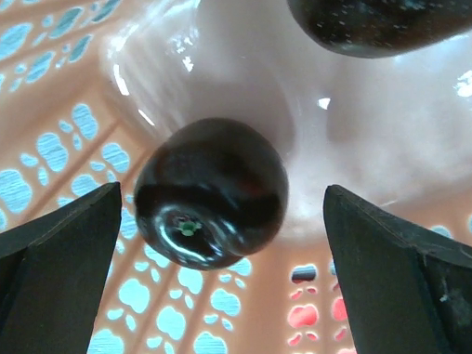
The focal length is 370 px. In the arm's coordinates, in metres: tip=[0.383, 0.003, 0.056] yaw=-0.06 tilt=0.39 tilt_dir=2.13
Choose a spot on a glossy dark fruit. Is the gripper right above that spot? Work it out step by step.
Glossy dark fruit: pixel (211, 189)
Spot straight below the gripper: (221, 191)
Offset right in the picture ~ -0.002 m
Offset up in the picture ~ 0.005 m
Picture right, in the arm's axes = (cos(yaw), sin(yaw)) = (cos(-0.06), sin(-0.06)) = (0.998, -0.060)
Picture up, in the arm's axes = (-sin(yaw), cos(yaw)) = (0.060, 0.998)
Move = offset right * picture right + offset up * picture up = -0.002 * (0.998, -0.060) + 0.005 * (0.060, 0.998) = (-0.002, 0.005) m
New position = tip + move = (0.383, 0.003) + (-0.002, 0.005) = (0.381, 0.008) m
Length of the move = sqrt((-0.002)**2 + 0.005**2) = 0.005 m
Lined up (within 0.02 m)? 0.005 < 0.02, so yes
